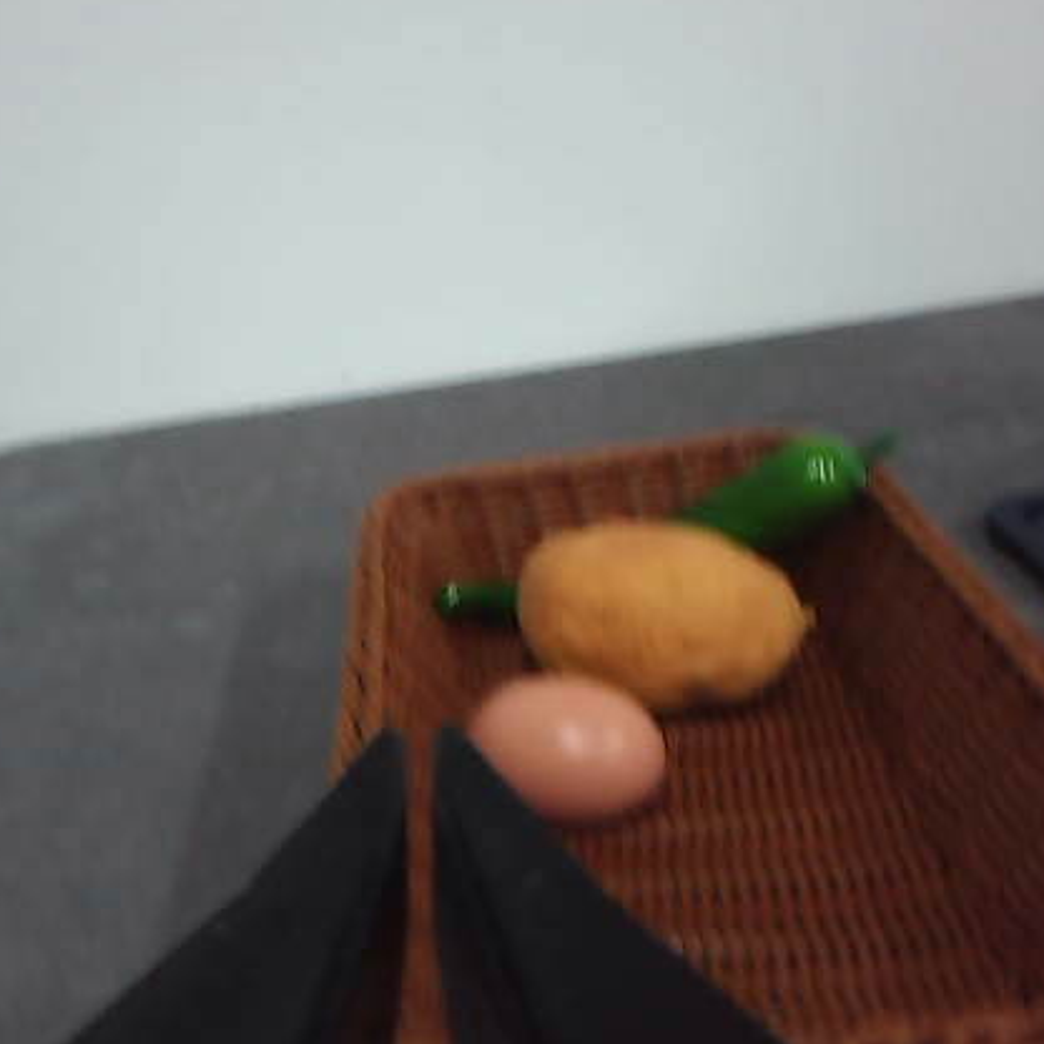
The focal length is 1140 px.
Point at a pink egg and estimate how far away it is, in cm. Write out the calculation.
Location: (565, 746)
Opposite edges: (512, 681), (638, 807)
Size in the image = sqrt((638 - 512)**2 + (807 - 681)**2) = 178 px
Real size ~ 5.1 cm
Distance from the camera = focal length * real size / size in the image = 1140 * 5.1 / 178 = 32.7 cm
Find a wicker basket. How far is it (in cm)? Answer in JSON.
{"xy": [1005, 789], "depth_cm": 30.4}
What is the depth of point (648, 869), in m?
0.328
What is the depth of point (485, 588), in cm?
44.3
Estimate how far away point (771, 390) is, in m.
0.674
